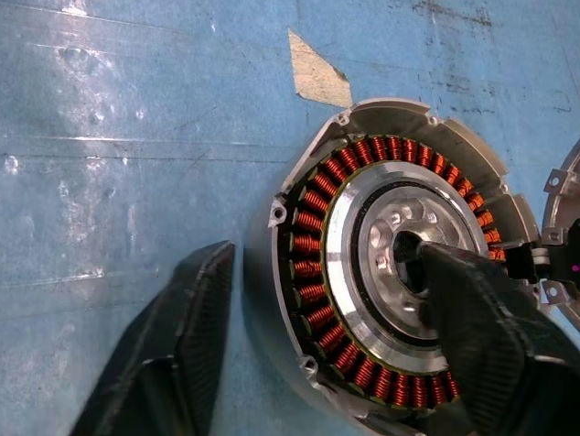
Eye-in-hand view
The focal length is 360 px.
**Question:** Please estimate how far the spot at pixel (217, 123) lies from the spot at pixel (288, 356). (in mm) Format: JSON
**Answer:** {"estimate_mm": 76}

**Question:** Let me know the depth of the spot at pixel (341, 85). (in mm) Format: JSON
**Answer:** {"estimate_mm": 148}

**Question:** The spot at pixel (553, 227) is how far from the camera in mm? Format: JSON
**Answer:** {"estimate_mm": 122}

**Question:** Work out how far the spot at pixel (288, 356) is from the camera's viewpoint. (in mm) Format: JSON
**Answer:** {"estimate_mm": 90}

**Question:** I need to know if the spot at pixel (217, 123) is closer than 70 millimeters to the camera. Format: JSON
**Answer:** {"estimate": false}

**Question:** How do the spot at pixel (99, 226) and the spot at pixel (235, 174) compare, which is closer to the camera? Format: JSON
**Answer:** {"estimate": "spot at pixel (99, 226)"}

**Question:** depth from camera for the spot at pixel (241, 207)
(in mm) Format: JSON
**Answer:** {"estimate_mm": 116}

